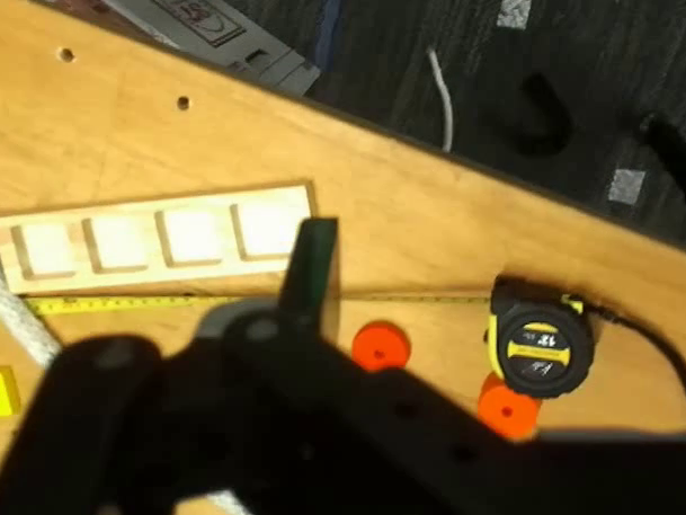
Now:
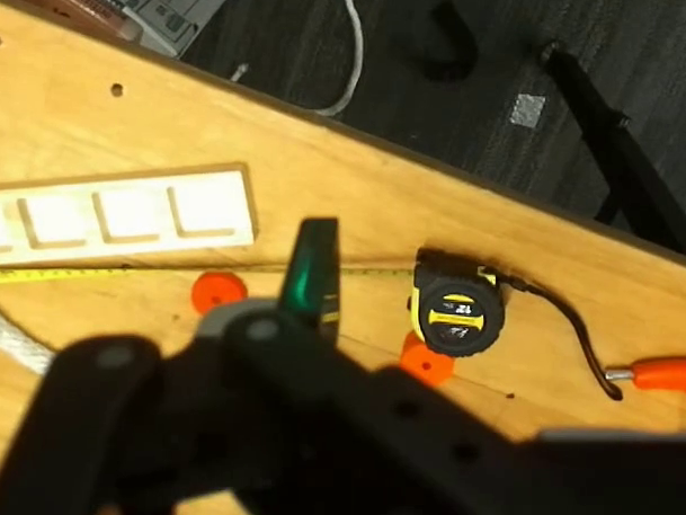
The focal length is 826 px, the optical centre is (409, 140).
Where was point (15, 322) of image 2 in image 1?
hidden
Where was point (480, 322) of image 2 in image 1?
[566, 356]
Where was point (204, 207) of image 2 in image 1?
[268, 228]
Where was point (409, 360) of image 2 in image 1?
[487, 404]
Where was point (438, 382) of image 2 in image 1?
[523, 433]
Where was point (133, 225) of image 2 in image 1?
[196, 249]
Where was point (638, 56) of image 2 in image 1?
out of view
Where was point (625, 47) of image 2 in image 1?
out of view
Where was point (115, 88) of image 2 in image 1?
[181, 101]
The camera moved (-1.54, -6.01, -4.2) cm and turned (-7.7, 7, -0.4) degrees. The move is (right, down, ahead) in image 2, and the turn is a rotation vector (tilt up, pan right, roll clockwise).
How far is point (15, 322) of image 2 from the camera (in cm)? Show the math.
Same point in image 1: hidden, so can't triangulate
Depth ≈ 60.4 cm
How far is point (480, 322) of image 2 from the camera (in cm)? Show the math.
Same point in image 1: (566, 356)
Lens distortion: small
Corrected for the turn = (566, 356) rotated by (7.7, -7, 0.4) degrees = (459, 239)
Disparity in y = 239 - 322 = -83 px
Pixels from centre = 239 - 140 = 99 px
Depth = (focal length · move down - pixels from centre · move ahead) / disparity = (826 · (-6.01) - 99 · (-4.2)) / (-83) = (-4964.26 - (-415.8)) / (-83) = -4548.46 / (-83) = 54.8 cm
